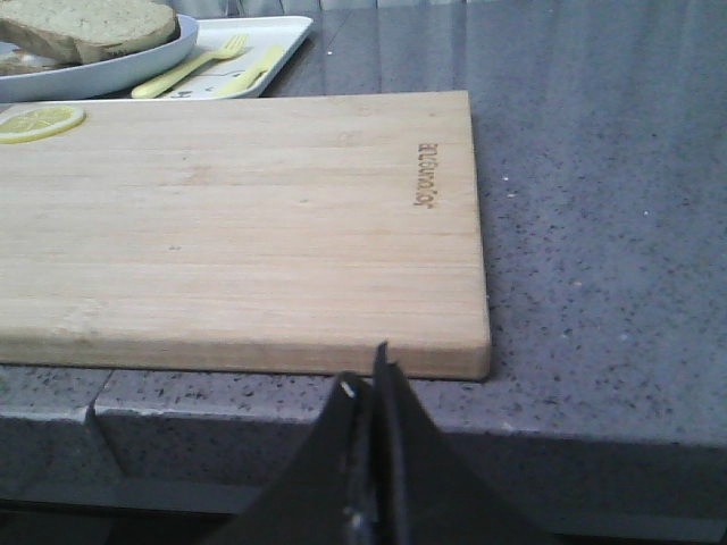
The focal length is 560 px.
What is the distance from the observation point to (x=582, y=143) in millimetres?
326

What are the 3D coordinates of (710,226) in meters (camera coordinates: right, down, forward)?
(0.154, -0.014, 0.247)

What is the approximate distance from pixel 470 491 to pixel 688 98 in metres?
0.389

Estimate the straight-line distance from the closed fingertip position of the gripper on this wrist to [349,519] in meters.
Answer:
0.051

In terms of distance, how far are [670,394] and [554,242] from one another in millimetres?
88

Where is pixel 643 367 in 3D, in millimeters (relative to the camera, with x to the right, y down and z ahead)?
(92, 35, 183)

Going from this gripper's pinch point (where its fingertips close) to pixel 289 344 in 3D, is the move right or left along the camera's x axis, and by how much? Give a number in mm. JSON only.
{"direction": "left", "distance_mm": 26}

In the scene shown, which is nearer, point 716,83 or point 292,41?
point 716,83

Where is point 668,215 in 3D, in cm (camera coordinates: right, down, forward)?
(14.0, -2.0, 25.7)

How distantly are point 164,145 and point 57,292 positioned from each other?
0.452 ft

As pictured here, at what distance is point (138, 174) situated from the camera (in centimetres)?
29.8

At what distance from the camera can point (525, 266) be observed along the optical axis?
0.233 m

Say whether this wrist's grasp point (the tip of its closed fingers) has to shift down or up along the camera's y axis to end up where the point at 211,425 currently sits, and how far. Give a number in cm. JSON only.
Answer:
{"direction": "down", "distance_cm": 2.1}

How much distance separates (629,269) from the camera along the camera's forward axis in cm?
22.6

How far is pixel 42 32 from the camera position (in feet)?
1.385

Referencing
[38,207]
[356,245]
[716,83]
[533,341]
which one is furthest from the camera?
[716,83]

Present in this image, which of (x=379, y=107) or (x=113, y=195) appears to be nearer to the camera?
(x=113, y=195)

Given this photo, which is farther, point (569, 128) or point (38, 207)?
point (569, 128)

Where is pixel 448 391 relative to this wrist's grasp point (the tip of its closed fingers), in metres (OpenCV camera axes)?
(0.025, 0.010, 0.063)

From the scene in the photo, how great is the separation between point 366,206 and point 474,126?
14.4cm

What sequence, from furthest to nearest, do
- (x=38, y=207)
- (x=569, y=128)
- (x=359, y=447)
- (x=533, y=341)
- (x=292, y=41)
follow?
(x=292, y=41)
(x=569, y=128)
(x=38, y=207)
(x=533, y=341)
(x=359, y=447)

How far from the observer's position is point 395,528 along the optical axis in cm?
6.5

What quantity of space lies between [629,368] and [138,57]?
402 millimetres

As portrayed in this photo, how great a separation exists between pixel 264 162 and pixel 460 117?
119 millimetres

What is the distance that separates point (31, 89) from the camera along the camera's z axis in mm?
411

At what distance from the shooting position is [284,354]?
0.611ft

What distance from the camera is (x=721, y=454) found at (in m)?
0.159
